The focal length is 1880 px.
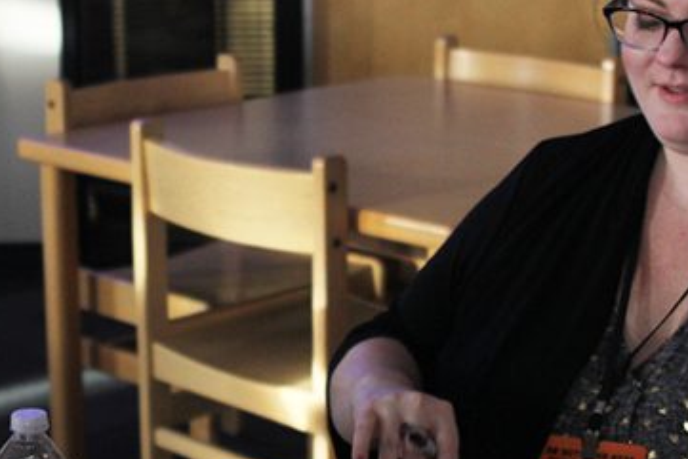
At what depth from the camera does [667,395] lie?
1.68 meters

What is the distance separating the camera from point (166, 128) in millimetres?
3491

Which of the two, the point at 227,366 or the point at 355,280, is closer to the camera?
the point at 227,366

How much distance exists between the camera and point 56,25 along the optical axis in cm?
528

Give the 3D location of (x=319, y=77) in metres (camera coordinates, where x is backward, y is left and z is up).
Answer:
(-5.46, 0.07, 0.44)

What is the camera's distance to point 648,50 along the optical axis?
5.60 feet

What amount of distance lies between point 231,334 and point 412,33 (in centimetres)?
247

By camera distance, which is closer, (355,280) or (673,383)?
(673,383)

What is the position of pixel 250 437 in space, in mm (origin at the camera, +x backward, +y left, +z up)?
(-3981, 197, -438)

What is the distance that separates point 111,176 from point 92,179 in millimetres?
2340

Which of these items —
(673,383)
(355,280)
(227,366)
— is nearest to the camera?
(673,383)

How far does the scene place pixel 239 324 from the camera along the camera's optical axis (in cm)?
317

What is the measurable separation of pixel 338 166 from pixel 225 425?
1.36 meters

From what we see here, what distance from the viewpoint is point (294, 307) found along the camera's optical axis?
10.7ft

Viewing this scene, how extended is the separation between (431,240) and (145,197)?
508mm

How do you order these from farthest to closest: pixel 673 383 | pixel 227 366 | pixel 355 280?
pixel 355 280 → pixel 227 366 → pixel 673 383

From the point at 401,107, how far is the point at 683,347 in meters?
1.99

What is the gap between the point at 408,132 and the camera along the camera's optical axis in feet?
11.1

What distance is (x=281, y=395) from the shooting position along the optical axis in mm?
2868

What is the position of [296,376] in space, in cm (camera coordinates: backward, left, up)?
(-292, 7, -23)

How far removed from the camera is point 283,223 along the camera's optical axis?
108 inches

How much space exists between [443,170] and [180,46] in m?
2.48
